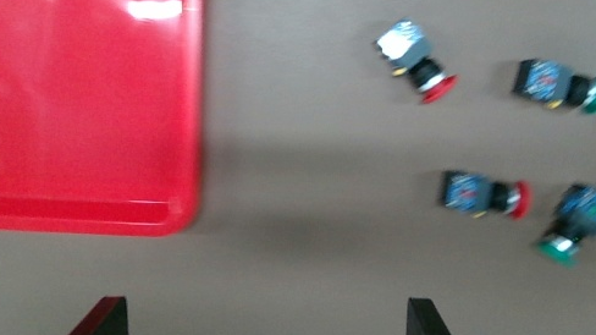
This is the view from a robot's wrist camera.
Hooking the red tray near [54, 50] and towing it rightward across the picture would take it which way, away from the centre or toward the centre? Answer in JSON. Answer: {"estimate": "toward the centre"}
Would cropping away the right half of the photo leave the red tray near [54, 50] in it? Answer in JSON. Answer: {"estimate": "yes"}
